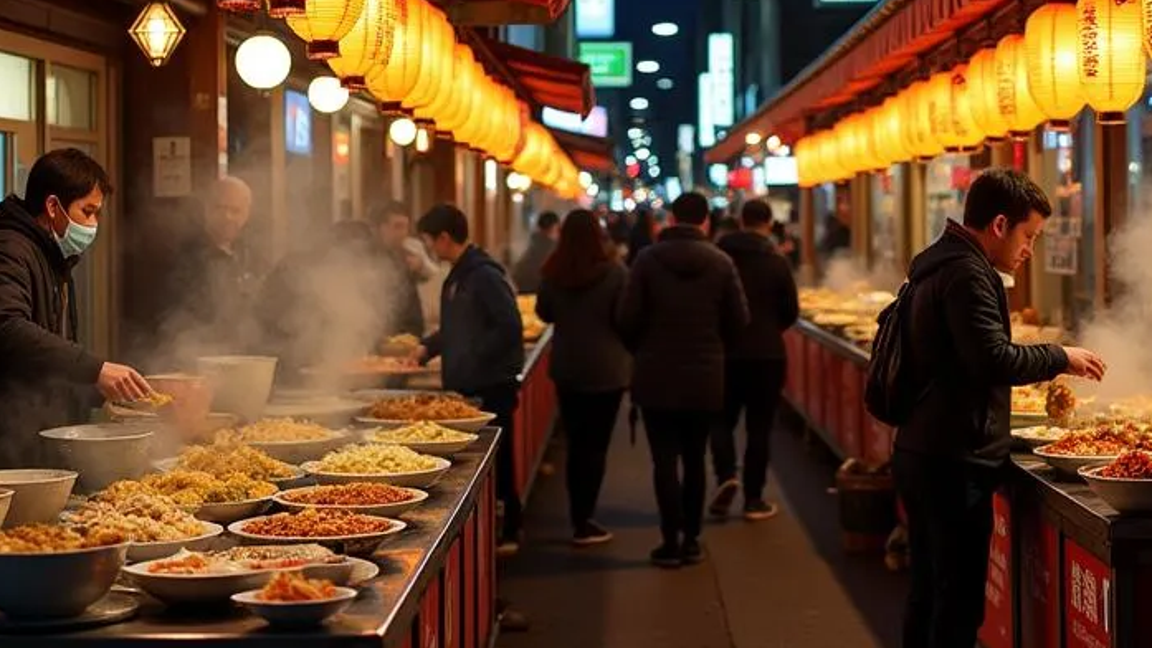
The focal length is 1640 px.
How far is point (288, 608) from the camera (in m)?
4.020
